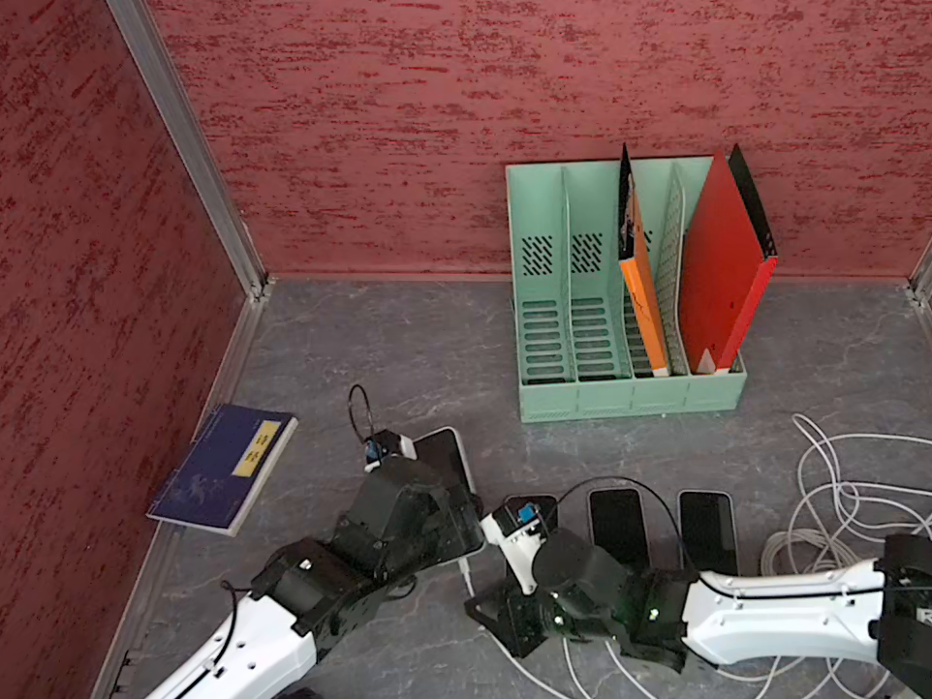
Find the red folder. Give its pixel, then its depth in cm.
(723, 301), 92.5 cm
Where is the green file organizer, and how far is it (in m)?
(582, 354), 1.128 m
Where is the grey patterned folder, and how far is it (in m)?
(674, 204), 1.049 m
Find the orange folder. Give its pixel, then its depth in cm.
(633, 257), 82.9 cm
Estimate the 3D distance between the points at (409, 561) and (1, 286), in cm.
49.9
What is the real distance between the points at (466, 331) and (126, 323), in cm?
47.9
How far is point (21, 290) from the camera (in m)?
0.734
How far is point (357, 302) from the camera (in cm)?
120.6
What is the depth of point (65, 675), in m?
0.809
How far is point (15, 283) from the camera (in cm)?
72.4
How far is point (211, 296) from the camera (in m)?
1.148
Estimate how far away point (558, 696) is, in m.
0.792
